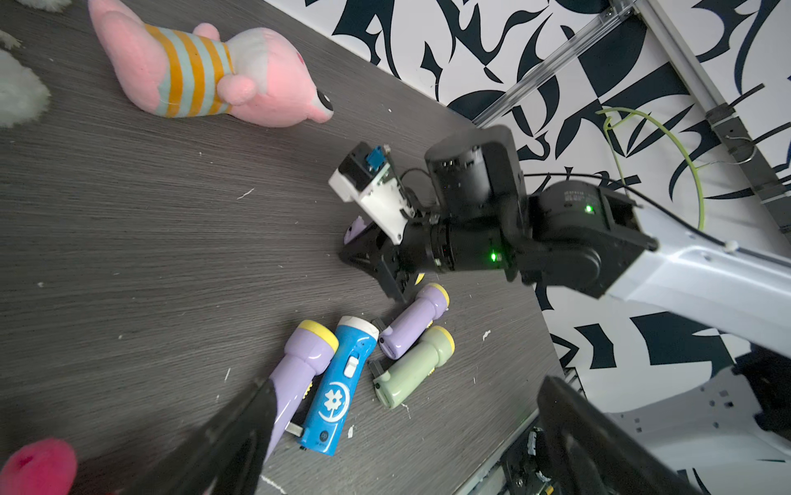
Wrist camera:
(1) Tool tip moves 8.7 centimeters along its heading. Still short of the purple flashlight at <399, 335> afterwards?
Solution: yes
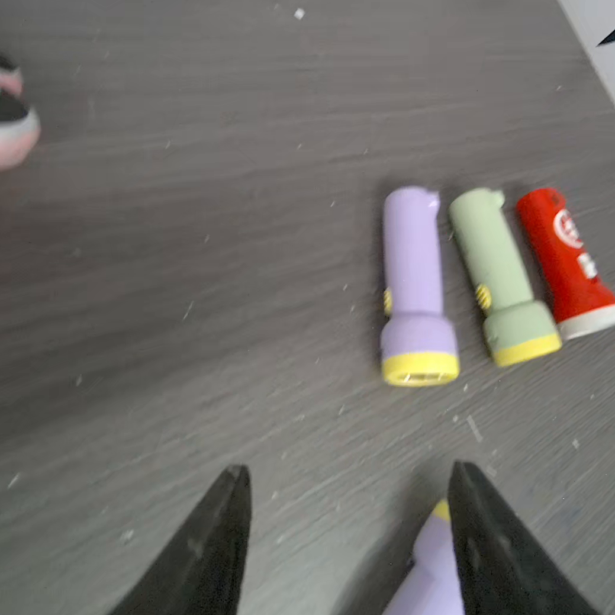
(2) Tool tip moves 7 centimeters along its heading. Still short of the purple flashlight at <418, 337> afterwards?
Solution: yes
